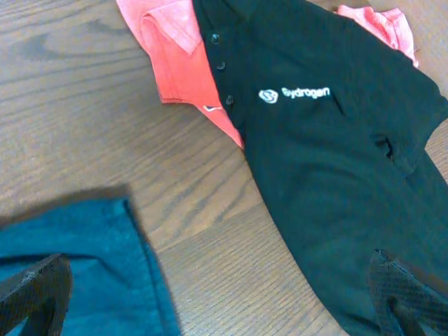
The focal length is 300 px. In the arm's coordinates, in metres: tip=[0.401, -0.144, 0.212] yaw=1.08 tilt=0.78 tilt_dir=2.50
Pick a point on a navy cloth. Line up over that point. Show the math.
Navy cloth: pixel (120, 301)
Going straight down, the gripper lands at: (185, 275)
Gap right in the picture ≈ -0.059 m
Gap up in the picture ≈ -0.025 m
Picture right, in the arm's axes = (cos(yaw), sin(yaw)) = (cos(1.08), sin(1.08)) = (0.471, 0.882)
Picture up, in the arm's axes = (-sin(yaw), cos(yaw)) = (-0.882, 0.471)
Move = gap right × picture right + gap up × picture up = -0.059 × (0.471, 0.882) + (-0.025) × (-0.882, 0.471) = (-0.006, -0.064) m
New position = tip + move = (0.401, -0.144) + (-0.006, -0.064) = (0.395, -0.208) m
Distance to move = √((-0.006)² + (-0.064)²) = 0.064 m
Lined up before the move (within 0.02 m)? 0.064 ≥ 0.02, so no
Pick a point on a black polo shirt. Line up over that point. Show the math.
Black polo shirt: pixel (336, 110)
Going straight down, the gripper lands at: (185, 275)
Gap right in the picture ≈ 0.168 m
Gap up in the picture ≈ 0.184 m
Picture right, in the arm's axes = (cos(yaw), sin(yaw)) = (cos(1.08), sin(1.08)) = (0.471, 0.882)
Picture up, in the arm's axes = (-sin(yaw), cos(yaw)) = (-0.882, 0.471)
Move = gap right × picture right + gap up × picture up = 0.168 × (0.471, 0.882) + 0.184 × (-0.882, 0.471) = (-0.083, 0.235) m
New position = tip + move = (0.401, -0.144) + (-0.083, 0.235) = (0.318, 0.091) m
Distance to move = √((-0.083)² + 0.235²) = 0.249 m
Lined up before the move (within 0.02 m)? 0.249 ≥ 0.02, so no
